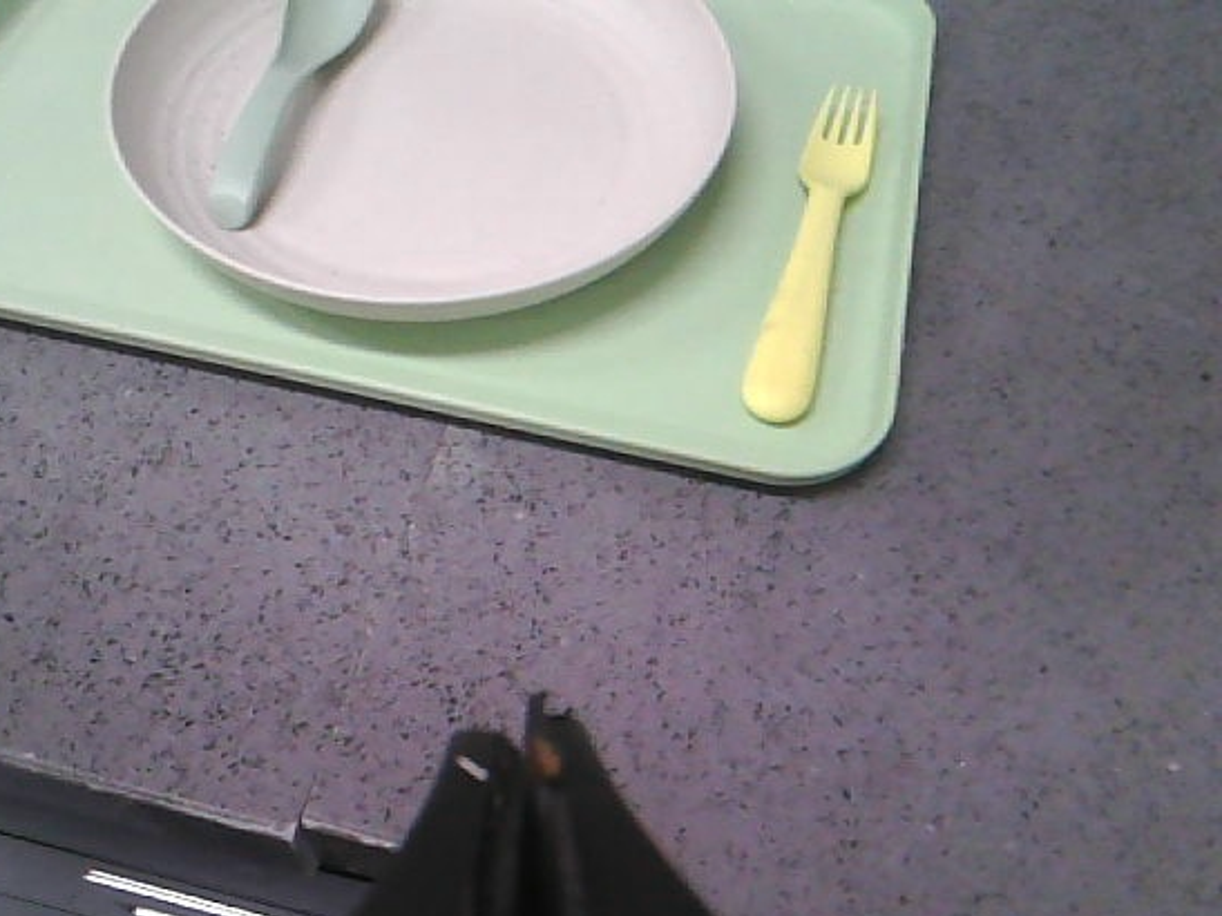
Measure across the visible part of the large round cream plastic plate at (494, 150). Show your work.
Physical size ~ 20.5 cm
Edge pixels: (121, 159), (718, 159)
Size in the image = 718 - 121 = 597 px
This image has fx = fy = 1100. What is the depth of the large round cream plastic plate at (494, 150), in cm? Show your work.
Depth = focal length * physical size / size in the image = 1100 * 20.5 / 597 = 37.8 cm
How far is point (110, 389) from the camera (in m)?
0.36
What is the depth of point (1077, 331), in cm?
37.2
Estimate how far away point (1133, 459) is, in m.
0.34
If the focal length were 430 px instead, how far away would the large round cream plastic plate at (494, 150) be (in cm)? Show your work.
Depth = focal length * physical size / size in the image = 430 * 20.5 / 597 = 14.8 cm
